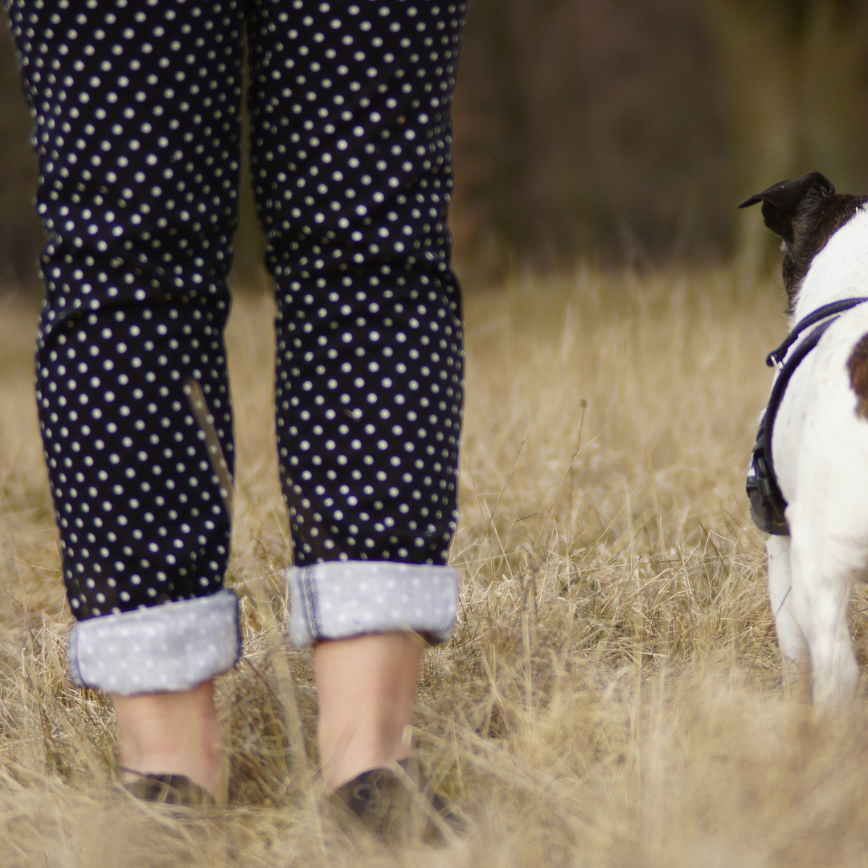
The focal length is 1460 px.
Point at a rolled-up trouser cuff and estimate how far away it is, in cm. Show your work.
Pixel: (371, 599)
Endpoints: (292, 600), (457, 597)
Apparent size = sqrt((457 - 292)**2 + (600 - 597)**2) = 165 px
Real size ~ 13.0 cm
Distance = focal length * real size / apparent size = 1460 * 13.0 / 165 = 115.0 cm
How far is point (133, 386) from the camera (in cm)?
112.8
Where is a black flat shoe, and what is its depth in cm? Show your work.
Pixel: (395, 803)
Endpoints: (331, 792), (448, 815)
Apparent size = sqrt((448 - 331)**2 + (815 - 792)**2) = 119 px
Real size ~ 9.0 cm
Distance = focal length * real size / apparent size = 1460 * 9.0 / 119 = 110.4 cm
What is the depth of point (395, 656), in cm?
115.0
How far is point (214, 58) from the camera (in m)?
1.14
